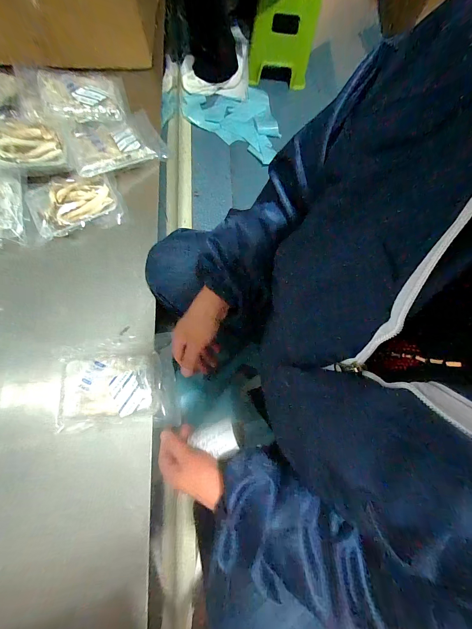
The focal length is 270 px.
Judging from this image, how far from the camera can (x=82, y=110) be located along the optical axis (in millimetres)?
592

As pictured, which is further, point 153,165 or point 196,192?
point 196,192

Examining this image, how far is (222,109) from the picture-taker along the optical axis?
43.81 inches

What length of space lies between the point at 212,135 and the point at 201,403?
1.139 m

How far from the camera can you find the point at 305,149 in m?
0.302

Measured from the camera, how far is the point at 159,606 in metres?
0.575

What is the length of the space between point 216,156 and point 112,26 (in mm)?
485

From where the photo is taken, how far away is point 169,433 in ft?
1.370

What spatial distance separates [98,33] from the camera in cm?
71.6

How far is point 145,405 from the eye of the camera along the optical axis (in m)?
0.449

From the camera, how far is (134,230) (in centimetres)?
56.2

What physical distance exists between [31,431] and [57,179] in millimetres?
640

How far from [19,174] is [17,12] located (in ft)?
1.927

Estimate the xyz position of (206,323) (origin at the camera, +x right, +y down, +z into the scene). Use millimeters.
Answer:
(-44, 14, 393)

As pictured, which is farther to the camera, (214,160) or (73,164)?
(214,160)

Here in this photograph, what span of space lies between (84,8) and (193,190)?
522mm

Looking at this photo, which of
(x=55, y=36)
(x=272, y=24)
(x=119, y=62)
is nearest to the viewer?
(x=55, y=36)

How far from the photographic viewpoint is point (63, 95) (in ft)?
1.972

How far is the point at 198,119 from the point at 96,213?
2.748ft

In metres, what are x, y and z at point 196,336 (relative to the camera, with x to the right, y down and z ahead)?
(-0.059, 0.033, 0.402)

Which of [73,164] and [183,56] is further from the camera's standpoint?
[183,56]

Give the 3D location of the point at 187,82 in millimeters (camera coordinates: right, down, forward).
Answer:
(-213, -1022, 1170)

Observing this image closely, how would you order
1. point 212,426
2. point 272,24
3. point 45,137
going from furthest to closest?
1. point 272,24
2. point 45,137
3. point 212,426
